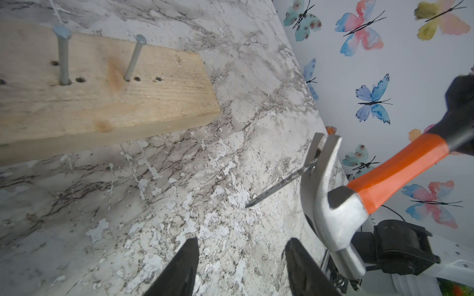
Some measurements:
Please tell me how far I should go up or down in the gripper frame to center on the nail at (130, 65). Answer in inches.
up 3.4
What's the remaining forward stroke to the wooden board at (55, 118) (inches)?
1.9
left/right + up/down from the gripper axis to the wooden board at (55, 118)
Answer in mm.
left 125 / up 55
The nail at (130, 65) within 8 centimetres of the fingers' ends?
No
